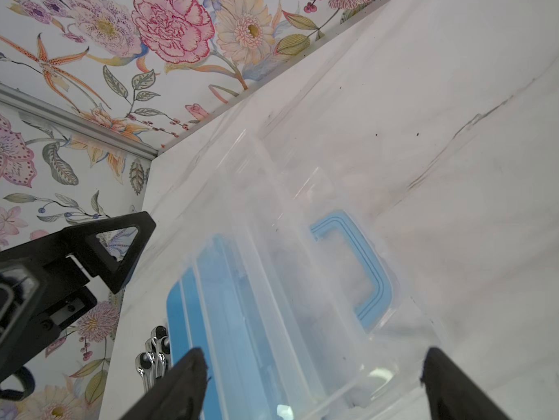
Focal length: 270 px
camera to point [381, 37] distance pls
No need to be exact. 364 mm
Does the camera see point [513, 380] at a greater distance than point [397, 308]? no
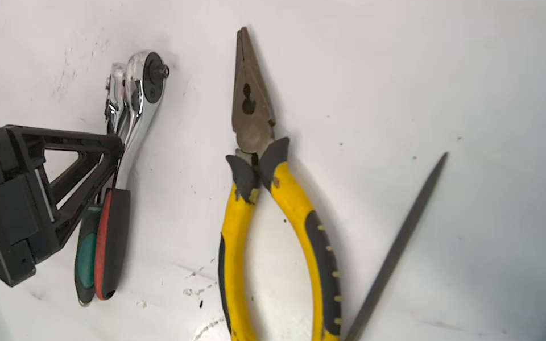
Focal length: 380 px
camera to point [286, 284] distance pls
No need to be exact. 199 mm
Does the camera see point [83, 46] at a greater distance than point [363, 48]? yes
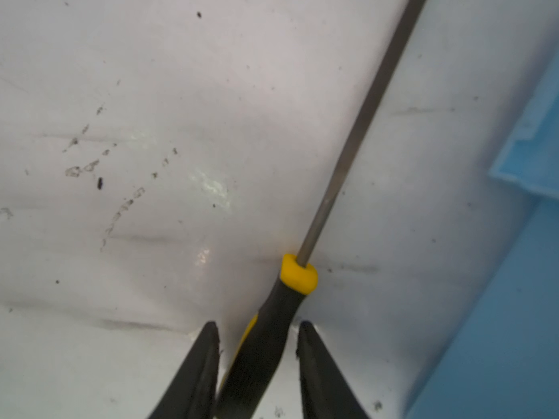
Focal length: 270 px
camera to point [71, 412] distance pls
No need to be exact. 120 mm
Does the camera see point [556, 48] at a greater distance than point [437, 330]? no
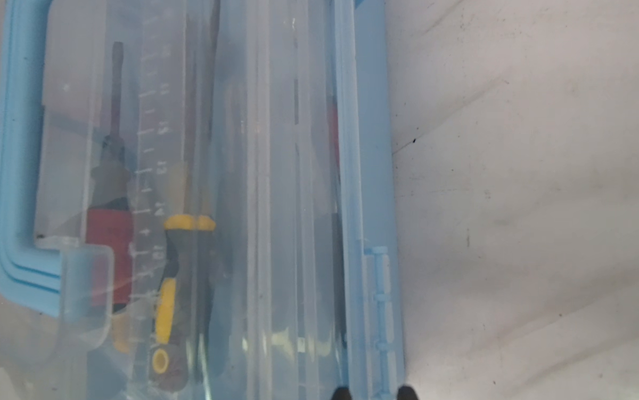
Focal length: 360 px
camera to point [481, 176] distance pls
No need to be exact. 175 mm
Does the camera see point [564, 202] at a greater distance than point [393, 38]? no
